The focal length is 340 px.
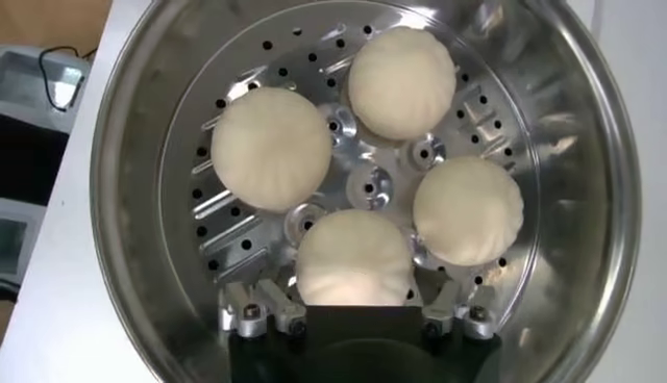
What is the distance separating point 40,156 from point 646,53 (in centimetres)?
104.9

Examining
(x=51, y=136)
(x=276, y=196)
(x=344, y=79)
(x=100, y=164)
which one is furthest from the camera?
(x=51, y=136)

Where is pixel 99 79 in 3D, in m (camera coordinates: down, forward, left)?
(-0.120, 0.358, 0.252)

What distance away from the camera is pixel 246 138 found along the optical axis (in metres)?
0.183

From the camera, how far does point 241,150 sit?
0.183 meters

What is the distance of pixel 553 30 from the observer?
8.11 inches

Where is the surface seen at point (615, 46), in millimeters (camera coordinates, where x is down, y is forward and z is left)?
(-189, 436, -358)

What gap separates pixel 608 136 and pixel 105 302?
0.442 metres

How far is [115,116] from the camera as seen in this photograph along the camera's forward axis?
0.167 meters

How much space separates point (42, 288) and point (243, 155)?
0.301m

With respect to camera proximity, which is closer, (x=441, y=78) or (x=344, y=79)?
(x=441, y=78)

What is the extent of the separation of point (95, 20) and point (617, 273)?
1.211 meters

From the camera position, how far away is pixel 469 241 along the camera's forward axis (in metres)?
0.211

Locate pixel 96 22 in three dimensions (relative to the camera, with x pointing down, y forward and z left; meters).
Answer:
(-0.465, 0.920, 0.656)

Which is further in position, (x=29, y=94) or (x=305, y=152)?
(x=29, y=94)

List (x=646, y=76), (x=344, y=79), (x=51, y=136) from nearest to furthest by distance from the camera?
1. (x=344, y=79)
2. (x=646, y=76)
3. (x=51, y=136)

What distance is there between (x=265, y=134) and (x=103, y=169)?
0.080 m

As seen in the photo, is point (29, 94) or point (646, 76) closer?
point (646, 76)

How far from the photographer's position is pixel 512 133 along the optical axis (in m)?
0.260

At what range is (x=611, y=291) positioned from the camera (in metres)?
0.202

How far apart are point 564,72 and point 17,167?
2.992 feet

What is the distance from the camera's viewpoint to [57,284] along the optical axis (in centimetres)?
33.2

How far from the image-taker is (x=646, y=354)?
0.388 meters
